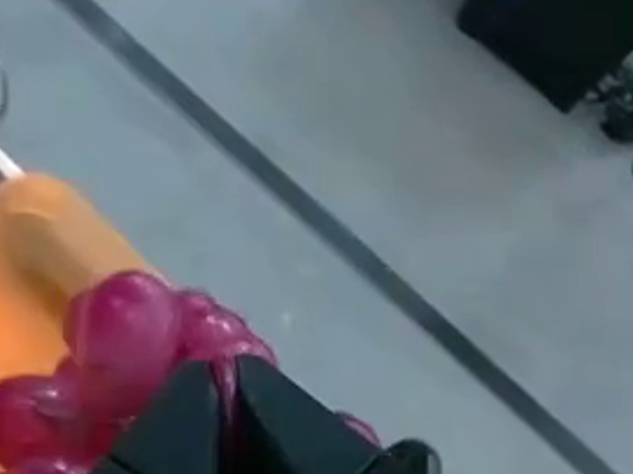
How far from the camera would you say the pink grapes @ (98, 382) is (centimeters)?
It's about 11.7 cm away.

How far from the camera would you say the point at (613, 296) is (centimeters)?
It's about 212.5 cm away.

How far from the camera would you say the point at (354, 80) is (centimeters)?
It's about 216.4 cm away.

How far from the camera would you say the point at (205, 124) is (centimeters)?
It's about 177.1 cm away.

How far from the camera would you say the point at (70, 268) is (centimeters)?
It's about 29.8 cm away.

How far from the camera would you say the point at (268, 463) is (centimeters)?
It's about 7.9 cm away.

